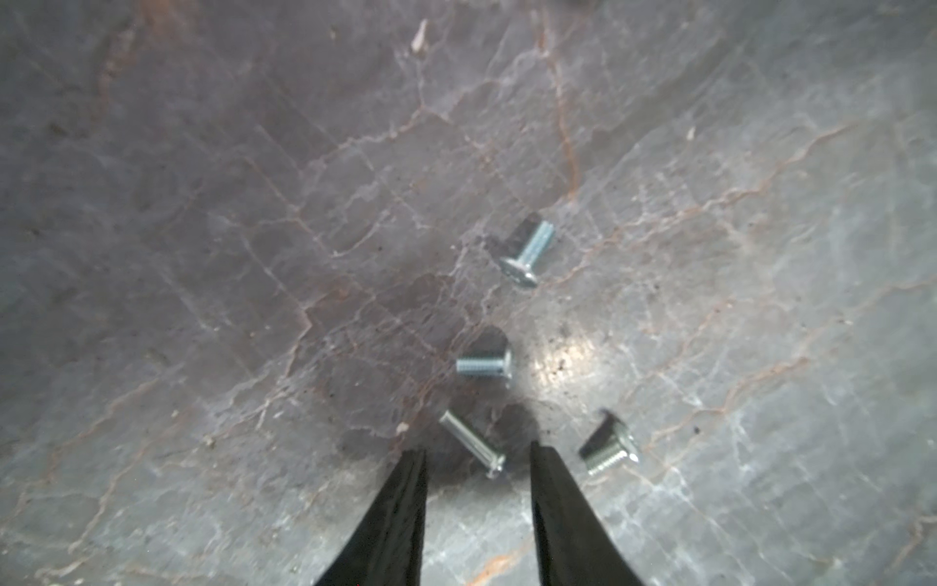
(1) What is the full left/right, up/down, forward/back move of the jaws toward the slim screw at column 470, row 365?
A: left 1 mm, down 29 mm, forward 10 mm B: left 1 mm, up 29 mm, forward 10 mm
Solution: B
